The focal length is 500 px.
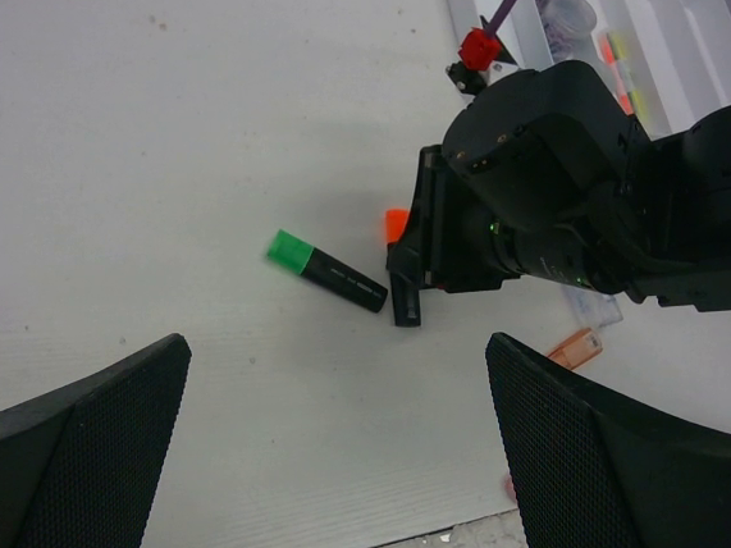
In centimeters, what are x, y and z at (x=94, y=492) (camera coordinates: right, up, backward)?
(-5.3, -4.3, -9.5)

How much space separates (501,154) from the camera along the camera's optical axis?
210mm

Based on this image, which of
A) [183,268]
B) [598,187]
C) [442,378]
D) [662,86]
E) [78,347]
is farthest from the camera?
[662,86]

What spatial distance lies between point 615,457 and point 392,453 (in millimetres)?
323

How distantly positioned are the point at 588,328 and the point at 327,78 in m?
0.351

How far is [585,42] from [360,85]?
0.277m

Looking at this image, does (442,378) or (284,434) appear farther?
(442,378)

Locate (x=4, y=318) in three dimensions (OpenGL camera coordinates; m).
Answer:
(-0.243, -0.030, -0.328)

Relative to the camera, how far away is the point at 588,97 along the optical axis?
7.84 inches

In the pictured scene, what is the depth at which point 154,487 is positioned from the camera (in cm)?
12.1

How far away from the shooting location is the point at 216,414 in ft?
1.157

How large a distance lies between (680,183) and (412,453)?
0.877ft

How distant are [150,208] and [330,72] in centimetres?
22.4

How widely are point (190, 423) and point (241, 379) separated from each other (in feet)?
0.152

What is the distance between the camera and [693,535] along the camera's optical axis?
66mm

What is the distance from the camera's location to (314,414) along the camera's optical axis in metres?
0.376

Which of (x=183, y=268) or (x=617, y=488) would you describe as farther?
(x=183, y=268)

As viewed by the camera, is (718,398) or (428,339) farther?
(718,398)

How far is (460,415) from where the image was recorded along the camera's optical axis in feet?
1.364

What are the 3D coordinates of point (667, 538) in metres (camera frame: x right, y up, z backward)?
(0.043, -0.038, -0.070)

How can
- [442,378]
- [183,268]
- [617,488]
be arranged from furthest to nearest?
[442,378] → [183,268] → [617,488]

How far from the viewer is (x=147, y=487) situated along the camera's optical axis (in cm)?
11.7

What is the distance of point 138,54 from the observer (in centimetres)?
42.9
